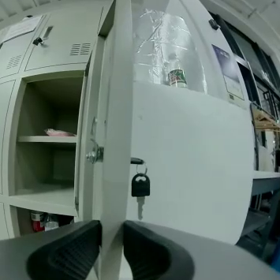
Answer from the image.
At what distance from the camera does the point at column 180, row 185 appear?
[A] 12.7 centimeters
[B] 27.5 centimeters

B

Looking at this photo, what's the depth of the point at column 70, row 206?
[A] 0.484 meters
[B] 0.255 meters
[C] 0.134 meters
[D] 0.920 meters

B

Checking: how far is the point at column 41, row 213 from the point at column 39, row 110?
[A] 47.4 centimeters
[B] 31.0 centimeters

A

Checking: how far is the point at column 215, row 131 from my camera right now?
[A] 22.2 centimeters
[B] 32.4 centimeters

B

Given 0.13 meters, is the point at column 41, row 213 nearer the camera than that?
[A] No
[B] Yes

A

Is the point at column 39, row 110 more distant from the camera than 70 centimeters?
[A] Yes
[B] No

B

